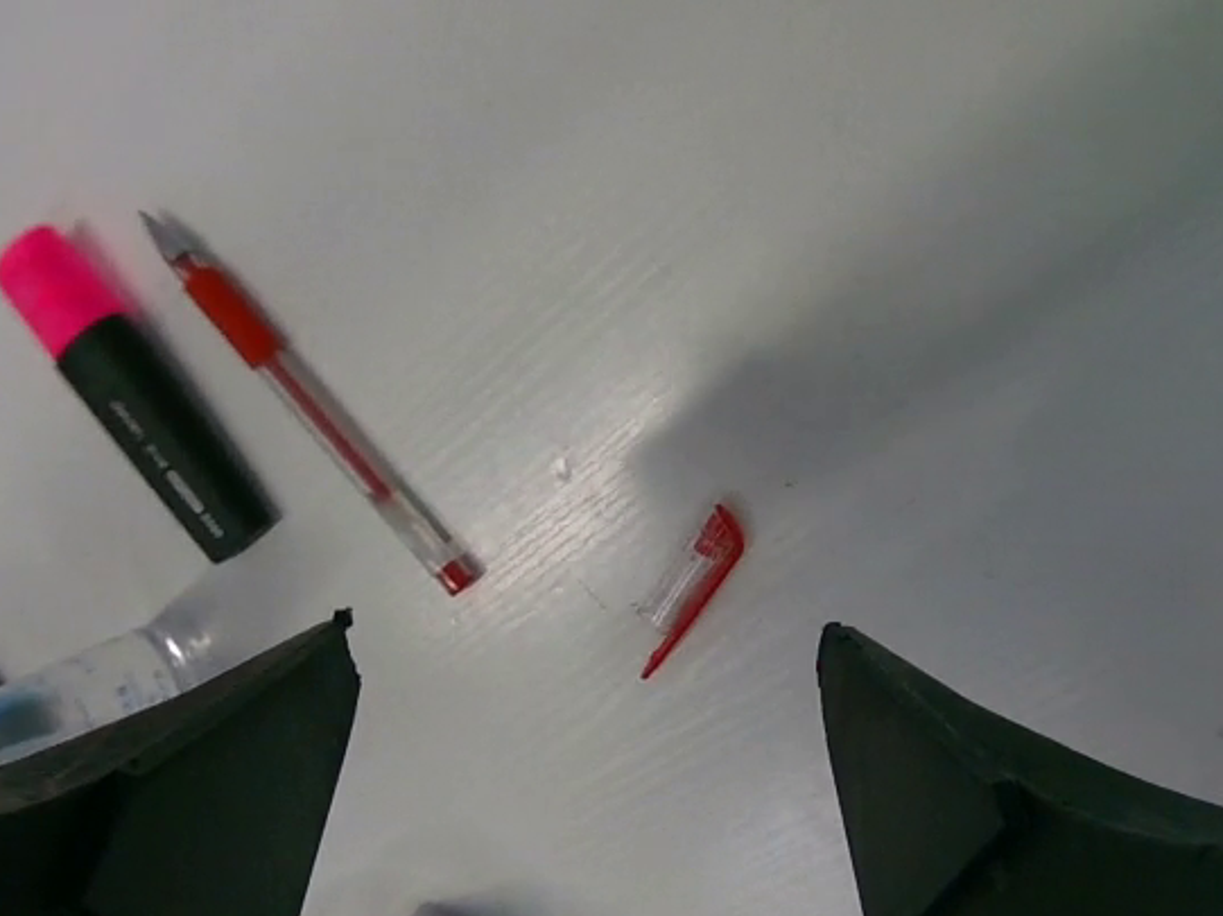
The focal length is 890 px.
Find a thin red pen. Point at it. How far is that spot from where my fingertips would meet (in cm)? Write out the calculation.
Where the fingertips would meet: at (583, 650), depth ≈ 14.9 cm
Thin red pen: at (224, 304), depth ≈ 24.1 cm
Forward = object depth − fingertip depth = 24.1 − 14.9 = 9.2 cm
Right of the fingertips ≈ -10.2 cm
Down from the fingertips ≈ -8.2 cm
Distance = √(forward² + right² + down²) = √(9.2² + (-10.2)² + (-8.2)²) = 16.0 cm
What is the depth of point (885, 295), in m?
0.198
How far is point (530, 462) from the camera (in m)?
0.232
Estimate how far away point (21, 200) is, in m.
0.260
